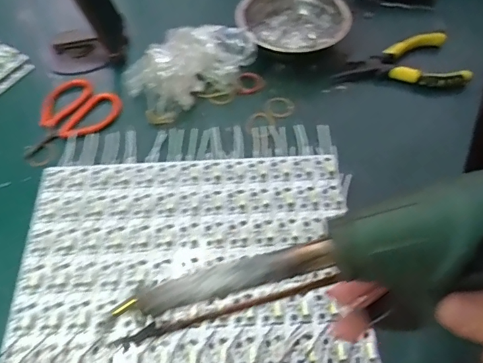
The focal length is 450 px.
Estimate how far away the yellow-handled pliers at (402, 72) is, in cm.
51.3
